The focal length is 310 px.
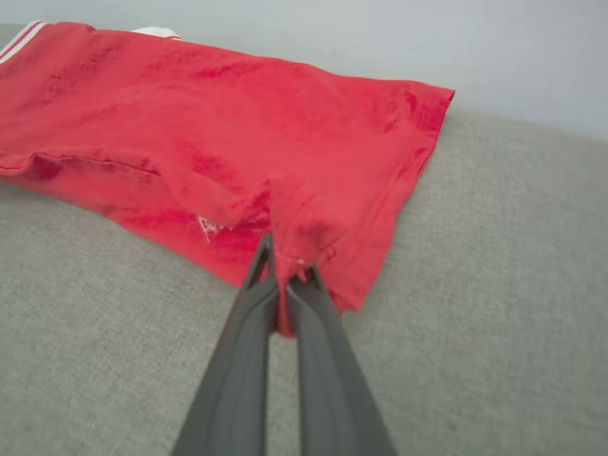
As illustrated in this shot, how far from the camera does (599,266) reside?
0.196 meters

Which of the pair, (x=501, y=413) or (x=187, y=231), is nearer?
(x=501, y=413)

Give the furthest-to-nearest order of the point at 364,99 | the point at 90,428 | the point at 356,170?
the point at 364,99 → the point at 356,170 → the point at 90,428

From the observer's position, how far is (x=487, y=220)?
0.209 meters

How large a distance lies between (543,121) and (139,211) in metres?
0.495

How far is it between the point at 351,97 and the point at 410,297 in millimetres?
180

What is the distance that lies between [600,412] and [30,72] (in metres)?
0.491

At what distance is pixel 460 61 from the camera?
400 millimetres

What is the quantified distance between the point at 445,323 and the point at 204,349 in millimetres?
126

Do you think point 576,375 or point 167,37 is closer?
point 576,375

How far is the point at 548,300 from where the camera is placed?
7.09 inches

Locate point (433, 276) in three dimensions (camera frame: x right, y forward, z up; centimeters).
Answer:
(7.4, 18.3, -2.7)

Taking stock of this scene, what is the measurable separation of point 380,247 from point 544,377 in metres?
0.101

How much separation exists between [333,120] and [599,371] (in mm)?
226

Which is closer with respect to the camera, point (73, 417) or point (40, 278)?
point (73, 417)

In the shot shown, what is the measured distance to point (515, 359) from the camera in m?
0.161

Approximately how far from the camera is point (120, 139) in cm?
23.0

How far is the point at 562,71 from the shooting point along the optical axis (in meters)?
0.368

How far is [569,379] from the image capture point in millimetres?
158

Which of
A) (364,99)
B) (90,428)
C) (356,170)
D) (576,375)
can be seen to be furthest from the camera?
(364,99)

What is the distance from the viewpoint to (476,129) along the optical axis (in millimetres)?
273

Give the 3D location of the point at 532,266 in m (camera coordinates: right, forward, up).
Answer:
(0.136, 0.192, -0.023)

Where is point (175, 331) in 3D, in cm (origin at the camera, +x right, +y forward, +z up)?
(-6.8, 15.8, -5.4)
